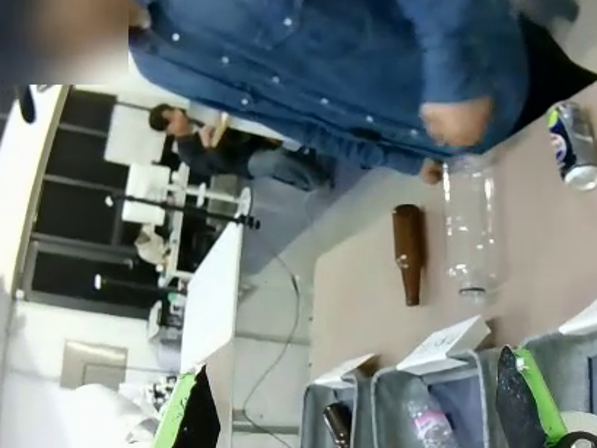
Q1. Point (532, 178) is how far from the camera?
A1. 0.73 m

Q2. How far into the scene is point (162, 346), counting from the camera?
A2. 5.94 m

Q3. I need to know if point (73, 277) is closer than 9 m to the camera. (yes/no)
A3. yes

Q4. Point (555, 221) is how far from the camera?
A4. 0.68 m

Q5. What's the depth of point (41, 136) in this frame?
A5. 6.38 m

